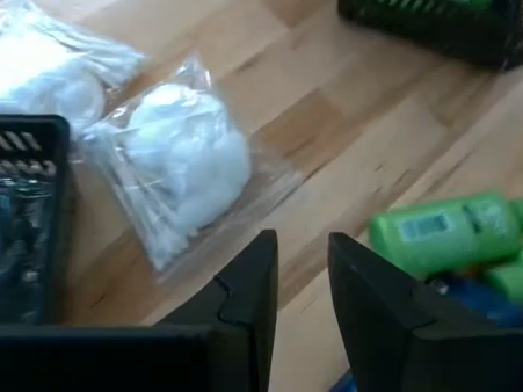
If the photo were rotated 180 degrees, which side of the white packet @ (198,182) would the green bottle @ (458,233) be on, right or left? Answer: Left.
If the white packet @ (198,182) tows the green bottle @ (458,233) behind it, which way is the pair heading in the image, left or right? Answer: Left.
